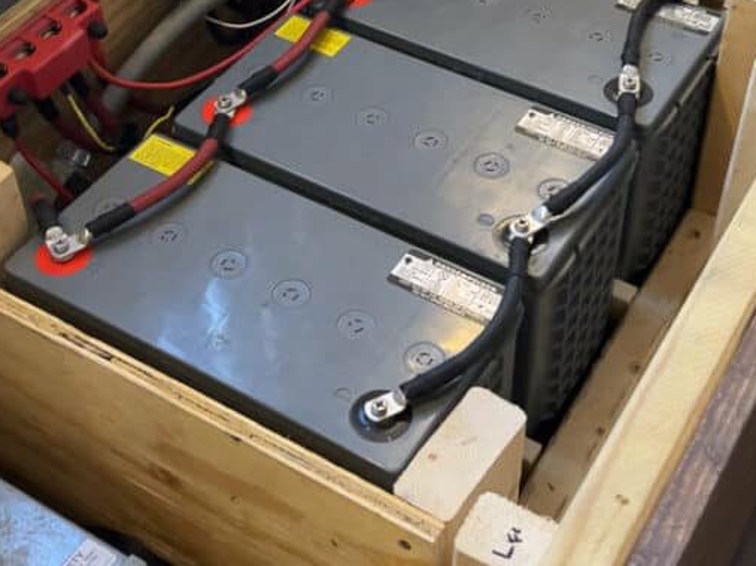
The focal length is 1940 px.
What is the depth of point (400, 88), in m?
1.951
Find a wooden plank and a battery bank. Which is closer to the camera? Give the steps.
Wooden plank: pixel (619, 368), depth ≈ 197.3 cm
Battery bank: pixel (267, 304), depth ≈ 173.0 cm
Comparison: 173.0 < 197.3
Answer: battery bank
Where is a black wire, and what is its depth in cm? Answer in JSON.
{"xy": [483, 338], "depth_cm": 165.7}
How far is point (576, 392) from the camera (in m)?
1.983
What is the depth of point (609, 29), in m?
2.029
